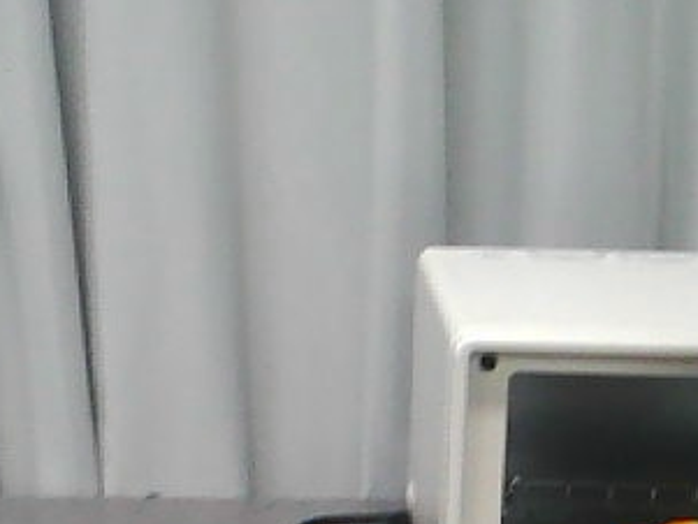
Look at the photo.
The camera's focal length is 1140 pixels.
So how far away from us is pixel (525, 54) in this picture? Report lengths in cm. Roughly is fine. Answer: Its depth is about 78 centimetres.
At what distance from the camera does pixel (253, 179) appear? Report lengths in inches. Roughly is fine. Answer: Maybe 31 inches.
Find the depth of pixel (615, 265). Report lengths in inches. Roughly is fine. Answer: Maybe 26 inches.
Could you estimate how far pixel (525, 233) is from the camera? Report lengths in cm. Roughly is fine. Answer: It's roughly 80 centimetres from the lens.
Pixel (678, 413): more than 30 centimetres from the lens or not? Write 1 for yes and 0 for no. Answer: 1
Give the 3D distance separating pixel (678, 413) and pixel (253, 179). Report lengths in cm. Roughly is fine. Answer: 33 centimetres
